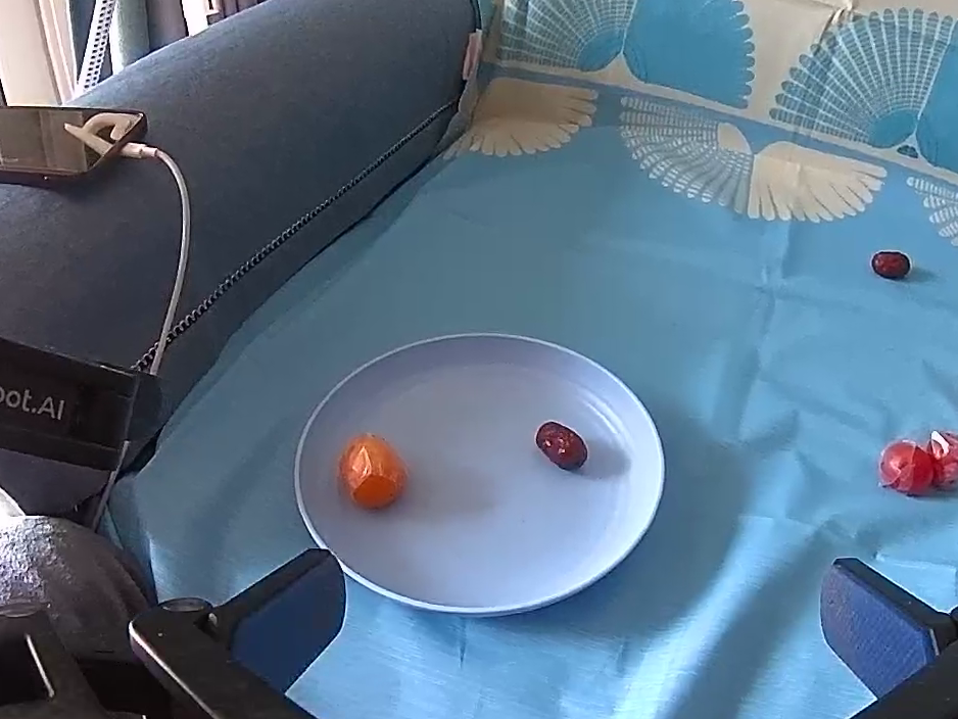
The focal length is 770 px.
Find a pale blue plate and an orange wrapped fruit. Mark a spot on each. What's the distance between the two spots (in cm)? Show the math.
Pale blue plate: at (479, 575), depth ≈ 36.9 cm
Orange wrapped fruit: at (374, 473), depth ≈ 38.2 cm
Difference across the image ≈ 7.4 cm
Depth difference = 38.2 − 36.9 = 1.3 cm
Distance = √(difference across the image² + depth difference²) = √(7.4² + 1.3²) = 7.5 cm
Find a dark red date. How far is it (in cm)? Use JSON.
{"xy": [560, 445], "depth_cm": 41.8}
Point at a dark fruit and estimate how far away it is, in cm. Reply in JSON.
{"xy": [892, 262], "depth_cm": 58.1}
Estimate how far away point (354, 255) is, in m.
0.557
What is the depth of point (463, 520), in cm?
39.5
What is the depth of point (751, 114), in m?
0.721
